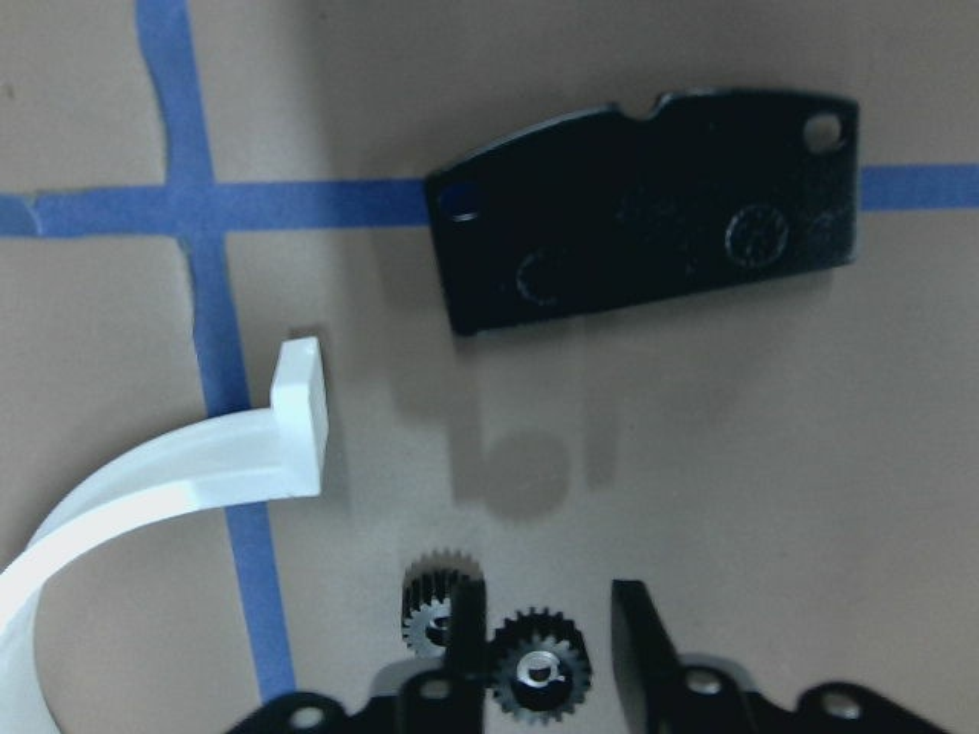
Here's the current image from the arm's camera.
Distance from the fingertips to the bearing gear at (426, 603): 3 centimeters.
